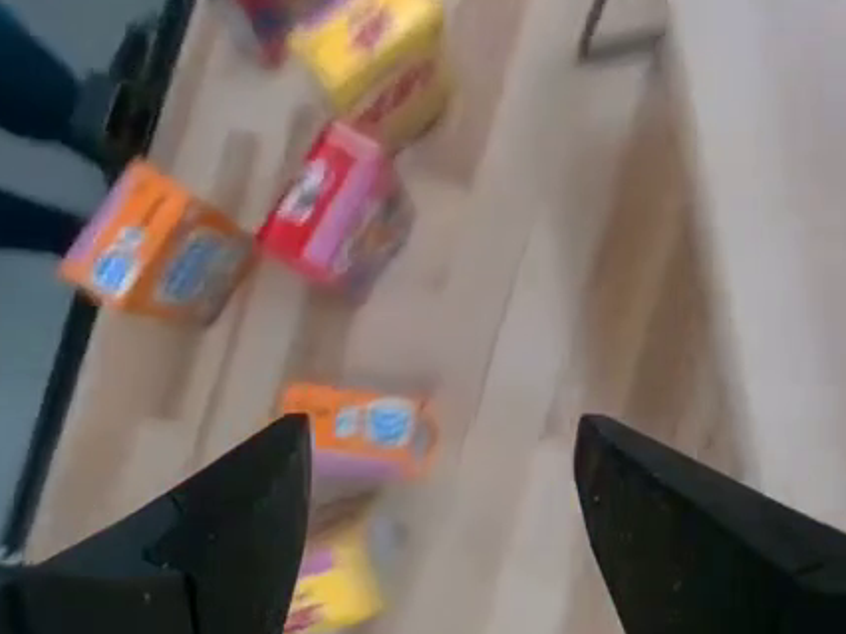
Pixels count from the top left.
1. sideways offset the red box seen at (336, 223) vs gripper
35 millimeters left
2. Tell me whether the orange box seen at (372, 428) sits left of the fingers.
Yes
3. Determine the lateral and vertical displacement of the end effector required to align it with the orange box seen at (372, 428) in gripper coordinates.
17 millimeters left / 89 millimeters down
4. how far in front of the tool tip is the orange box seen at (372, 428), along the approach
166 millimeters
